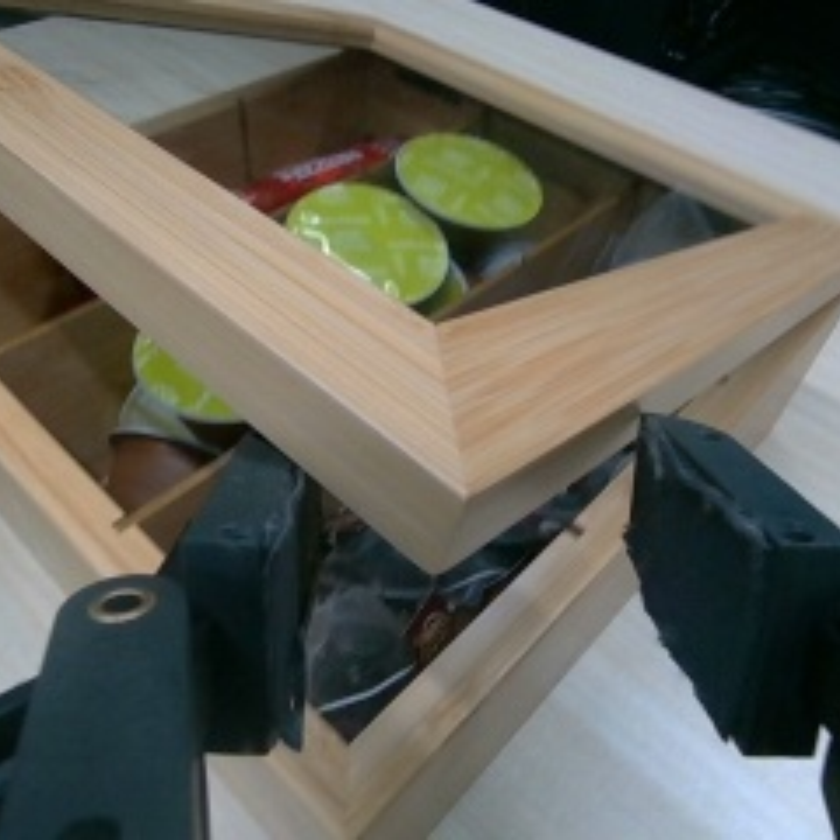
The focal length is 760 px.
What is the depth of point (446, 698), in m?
0.131
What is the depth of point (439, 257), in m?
0.248
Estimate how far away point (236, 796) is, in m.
0.192
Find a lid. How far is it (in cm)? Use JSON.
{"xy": [355, 218], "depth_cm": 24.7}
